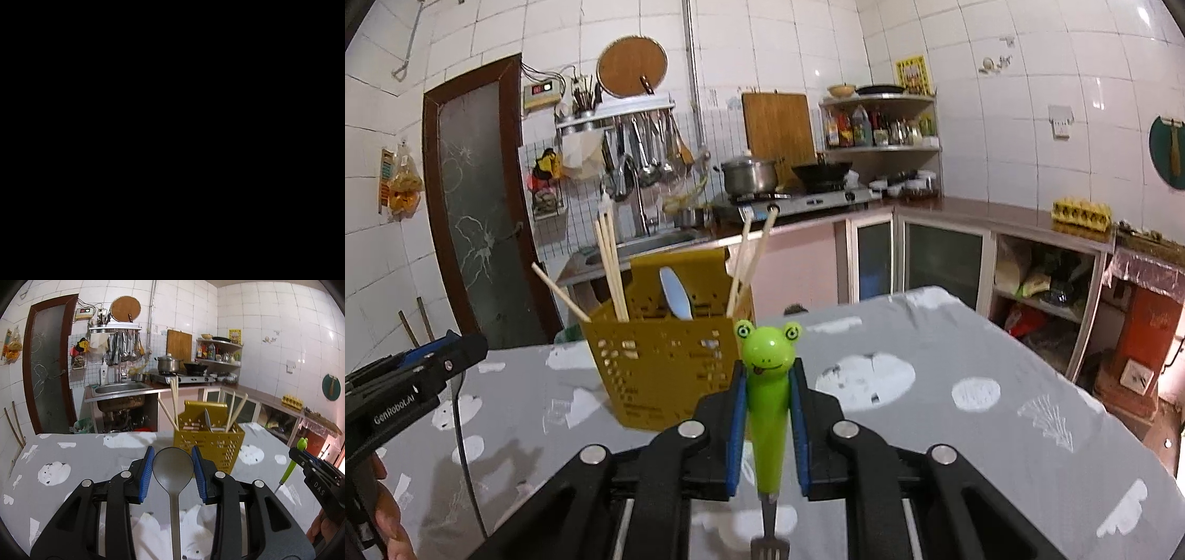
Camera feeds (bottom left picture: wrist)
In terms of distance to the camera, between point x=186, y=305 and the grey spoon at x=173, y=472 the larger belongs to point x=186, y=305.
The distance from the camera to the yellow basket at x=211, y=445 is 10.1 in.
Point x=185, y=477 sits 3.9 in from the camera.
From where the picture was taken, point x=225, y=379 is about 71.0 in away.
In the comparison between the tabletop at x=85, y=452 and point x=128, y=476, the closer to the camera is point x=128, y=476.
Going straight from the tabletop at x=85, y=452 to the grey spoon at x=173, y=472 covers 13.7 in.
